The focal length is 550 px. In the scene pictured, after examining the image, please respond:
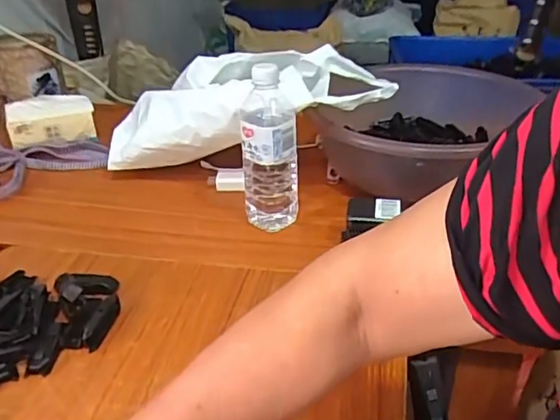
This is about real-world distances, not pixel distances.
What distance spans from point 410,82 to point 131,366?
65.1 centimetres

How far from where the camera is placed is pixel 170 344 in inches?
21.84

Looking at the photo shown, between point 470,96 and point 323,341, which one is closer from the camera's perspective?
point 323,341

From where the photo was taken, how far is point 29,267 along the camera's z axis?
649 mm

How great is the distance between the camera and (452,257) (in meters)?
0.27

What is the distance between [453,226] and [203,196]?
1.888 feet

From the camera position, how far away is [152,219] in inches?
29.60

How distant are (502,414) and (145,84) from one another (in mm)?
1081

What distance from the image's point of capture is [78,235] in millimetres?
727

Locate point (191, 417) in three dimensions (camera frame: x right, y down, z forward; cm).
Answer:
(-5.1, 12.0, 32.0)

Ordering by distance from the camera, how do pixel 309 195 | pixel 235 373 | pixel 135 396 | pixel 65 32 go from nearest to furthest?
pixel 235 373 < pixel 135 396 < pixel 309 195 < pixel 65 32

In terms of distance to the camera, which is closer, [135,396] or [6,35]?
[135,396]

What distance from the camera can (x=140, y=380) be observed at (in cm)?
51.8

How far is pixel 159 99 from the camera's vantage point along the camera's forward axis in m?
0.77

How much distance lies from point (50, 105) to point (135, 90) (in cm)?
48.0

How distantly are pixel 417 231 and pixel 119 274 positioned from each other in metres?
0.43

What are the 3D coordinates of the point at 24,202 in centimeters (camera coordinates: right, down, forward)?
(-35.8, -1.0, 79.5)

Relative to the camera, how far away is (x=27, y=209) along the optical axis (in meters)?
0.78

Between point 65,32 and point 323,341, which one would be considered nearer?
point 323,341

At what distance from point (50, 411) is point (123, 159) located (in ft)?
1.32

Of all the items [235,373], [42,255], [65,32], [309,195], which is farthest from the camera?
[65,32]

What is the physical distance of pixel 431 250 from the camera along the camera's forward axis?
0.928ft

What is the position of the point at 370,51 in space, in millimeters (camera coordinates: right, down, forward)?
(335, -587, 2023)
